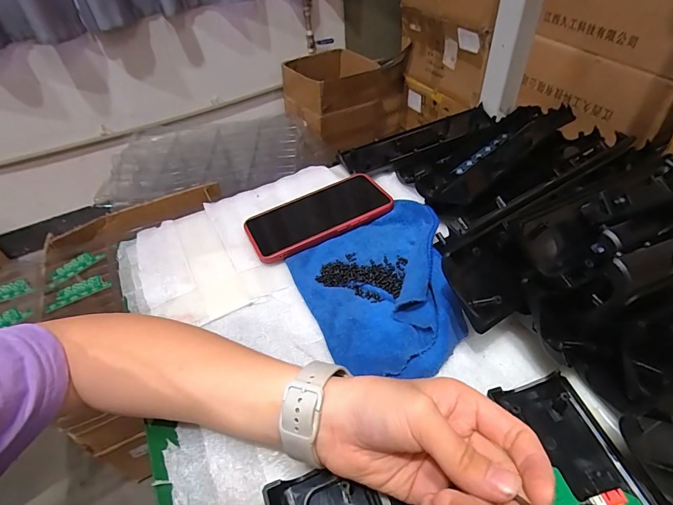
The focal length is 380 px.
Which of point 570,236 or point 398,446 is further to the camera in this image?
point 570,236

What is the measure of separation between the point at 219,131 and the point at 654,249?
145.2 cm

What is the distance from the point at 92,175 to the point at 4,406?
151.0cm

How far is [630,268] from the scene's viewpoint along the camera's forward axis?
248mm

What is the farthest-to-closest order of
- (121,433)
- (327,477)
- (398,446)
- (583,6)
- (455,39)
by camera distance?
(455,39)
(583,6)
(121,433)
(327,477)
(398,446)

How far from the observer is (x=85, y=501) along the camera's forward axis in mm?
953

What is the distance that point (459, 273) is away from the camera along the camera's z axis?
0.298 metres

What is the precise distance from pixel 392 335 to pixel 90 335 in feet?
0.777

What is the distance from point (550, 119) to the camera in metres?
0.499

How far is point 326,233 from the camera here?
0.415 m

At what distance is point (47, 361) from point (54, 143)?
145.4 cm

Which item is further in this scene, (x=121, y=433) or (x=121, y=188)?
(x=121, y=188)

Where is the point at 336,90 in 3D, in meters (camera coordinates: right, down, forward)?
(-0.001, -0.619, 1.466)

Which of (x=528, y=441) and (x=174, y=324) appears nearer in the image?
(x=528, y=441)

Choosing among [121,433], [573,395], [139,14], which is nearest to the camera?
[573,395]

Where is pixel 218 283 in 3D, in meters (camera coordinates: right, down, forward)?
(-0.121, 0.032, 0.392)

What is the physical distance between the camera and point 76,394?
0.281 meters

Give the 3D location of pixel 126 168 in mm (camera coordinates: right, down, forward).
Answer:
(-749, -299, 1367)

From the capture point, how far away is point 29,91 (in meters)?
1.260

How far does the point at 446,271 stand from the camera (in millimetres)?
289

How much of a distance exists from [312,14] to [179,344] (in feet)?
5.036

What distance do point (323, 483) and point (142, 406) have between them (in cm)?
14.0

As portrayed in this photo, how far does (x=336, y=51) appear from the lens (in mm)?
1600
